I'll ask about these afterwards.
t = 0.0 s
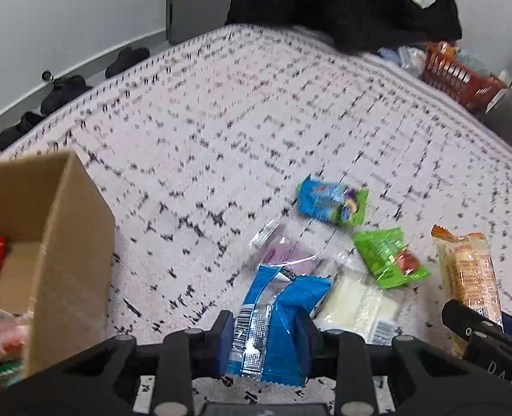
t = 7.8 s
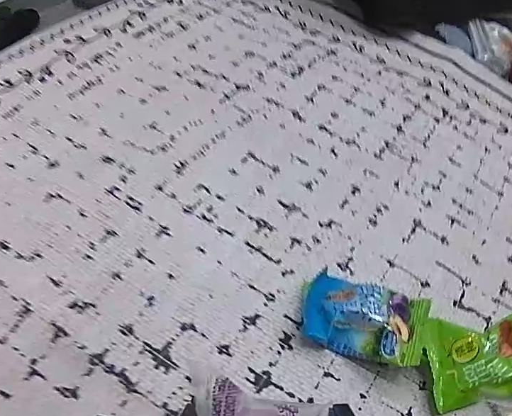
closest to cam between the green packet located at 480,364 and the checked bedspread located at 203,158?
The green packet.
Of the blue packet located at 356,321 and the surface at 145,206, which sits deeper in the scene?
The surface at 145,206.
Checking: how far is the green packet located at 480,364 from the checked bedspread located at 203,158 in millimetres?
Approximately 190 millimetres.
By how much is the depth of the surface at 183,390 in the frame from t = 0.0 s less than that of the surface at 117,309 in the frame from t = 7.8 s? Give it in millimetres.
169 millimetres.
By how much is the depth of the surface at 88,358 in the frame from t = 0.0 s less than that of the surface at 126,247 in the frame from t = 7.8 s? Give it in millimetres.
184 millimetres.
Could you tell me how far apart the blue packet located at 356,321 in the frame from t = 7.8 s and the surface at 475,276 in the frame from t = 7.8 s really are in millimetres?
Approximately 98 millimetres.
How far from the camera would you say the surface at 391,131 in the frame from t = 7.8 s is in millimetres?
Approximately 364 millimetres.
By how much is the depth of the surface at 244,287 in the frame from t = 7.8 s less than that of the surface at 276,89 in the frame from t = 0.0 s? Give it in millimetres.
126 millimetres.
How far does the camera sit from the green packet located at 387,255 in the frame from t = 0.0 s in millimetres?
Approximately 225 millimetres.
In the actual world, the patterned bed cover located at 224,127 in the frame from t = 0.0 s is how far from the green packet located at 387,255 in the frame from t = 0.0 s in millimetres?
Approximately 207 millimetres.
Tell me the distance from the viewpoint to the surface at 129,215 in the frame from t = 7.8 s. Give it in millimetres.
Approximately 273 millimetres.
